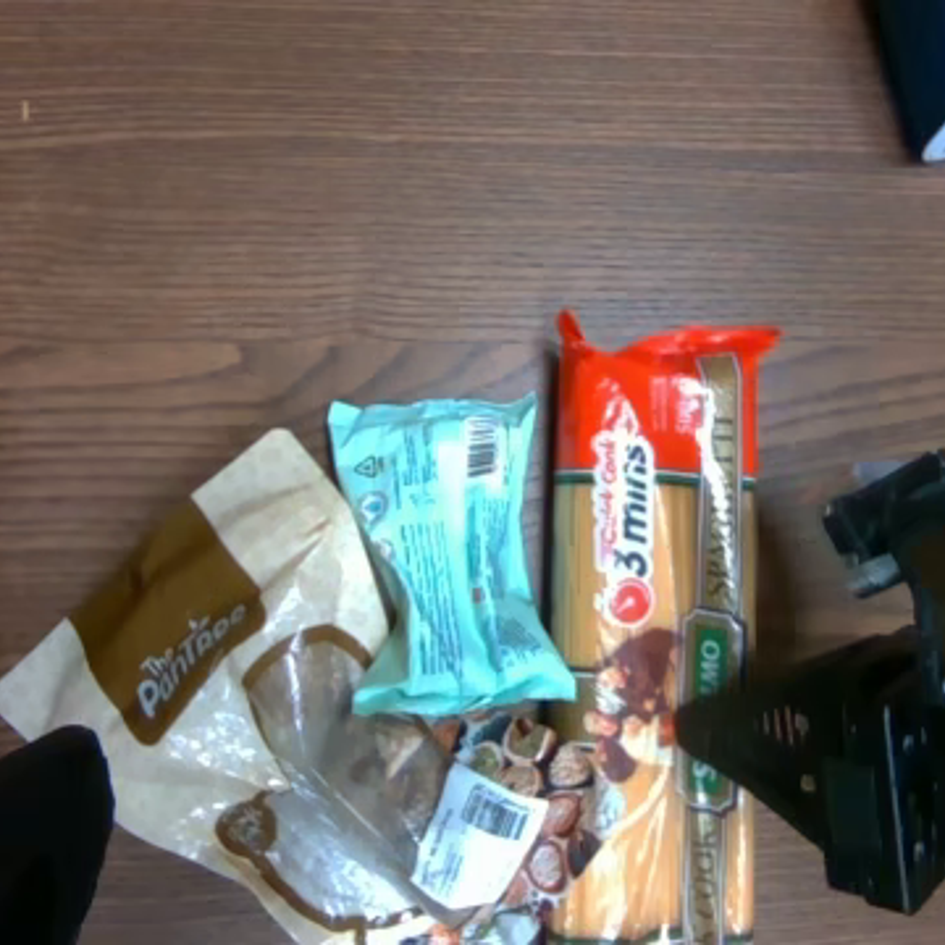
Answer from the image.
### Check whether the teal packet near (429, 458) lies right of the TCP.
no

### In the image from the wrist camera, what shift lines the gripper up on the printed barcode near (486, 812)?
left by 2.2 centimeters / down by 17.5 centimeters

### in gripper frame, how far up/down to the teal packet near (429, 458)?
down by 7.0 centimeters

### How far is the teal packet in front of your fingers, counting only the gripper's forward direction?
roughly 23.5 centimeters

